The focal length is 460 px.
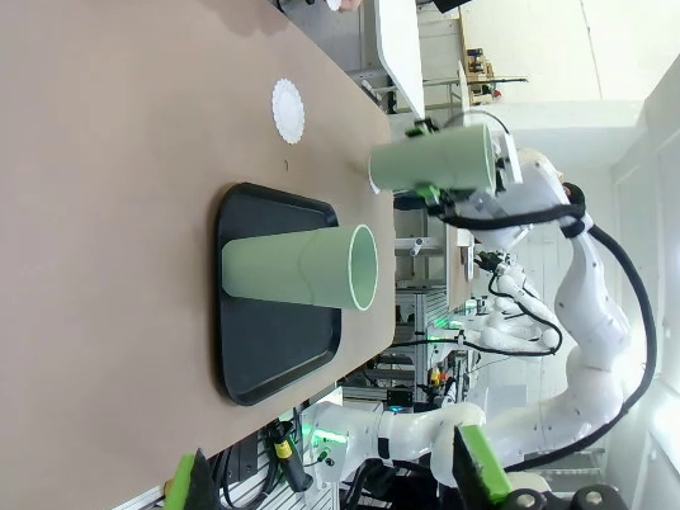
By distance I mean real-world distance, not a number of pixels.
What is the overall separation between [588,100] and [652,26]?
1012 millimetres

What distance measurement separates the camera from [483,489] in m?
0.11

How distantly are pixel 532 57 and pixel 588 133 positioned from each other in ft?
2.48

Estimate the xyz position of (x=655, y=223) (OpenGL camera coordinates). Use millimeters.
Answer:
(2453, 268, -3001)

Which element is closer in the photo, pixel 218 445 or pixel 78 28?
pixel 78 28

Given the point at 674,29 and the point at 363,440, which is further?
the point at 674,29

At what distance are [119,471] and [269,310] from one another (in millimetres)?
301

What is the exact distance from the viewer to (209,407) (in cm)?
47.7

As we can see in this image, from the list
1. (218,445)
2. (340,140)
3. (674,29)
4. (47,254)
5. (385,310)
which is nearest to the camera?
(47,254)

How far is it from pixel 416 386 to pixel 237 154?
5.594ft

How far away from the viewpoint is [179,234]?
43.3cm

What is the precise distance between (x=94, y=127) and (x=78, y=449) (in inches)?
10.20

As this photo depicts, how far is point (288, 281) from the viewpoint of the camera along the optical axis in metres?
0.45

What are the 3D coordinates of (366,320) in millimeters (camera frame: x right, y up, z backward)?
(58, -144, -1007)

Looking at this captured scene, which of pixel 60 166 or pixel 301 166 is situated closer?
pixel 60 166

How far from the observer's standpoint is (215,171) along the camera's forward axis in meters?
0.49

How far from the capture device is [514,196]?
2.266ft

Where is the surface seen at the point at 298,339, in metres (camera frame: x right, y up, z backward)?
(-0.062, -0.127, -0.686)

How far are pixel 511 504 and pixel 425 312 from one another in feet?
7.07

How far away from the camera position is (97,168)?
1.087 feet

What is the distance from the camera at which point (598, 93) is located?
3096 mm

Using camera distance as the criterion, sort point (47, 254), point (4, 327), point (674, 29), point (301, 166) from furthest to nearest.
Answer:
point (674, 29)
point (301, 166)
point (47, 254)
point (4, 327)

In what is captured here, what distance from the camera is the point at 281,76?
62.2 centimetres
